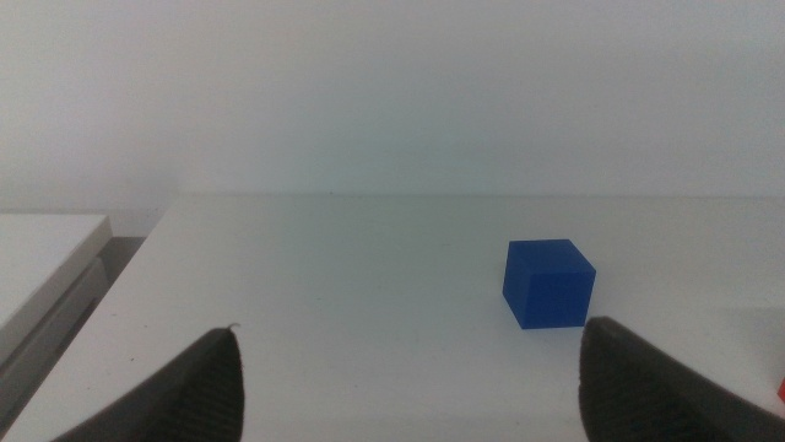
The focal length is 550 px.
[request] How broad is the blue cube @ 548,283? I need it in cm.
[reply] 7.0 centimetres
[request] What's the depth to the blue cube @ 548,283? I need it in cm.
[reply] 41.2 centimetres
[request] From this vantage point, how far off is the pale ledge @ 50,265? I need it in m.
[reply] 0.498 metres
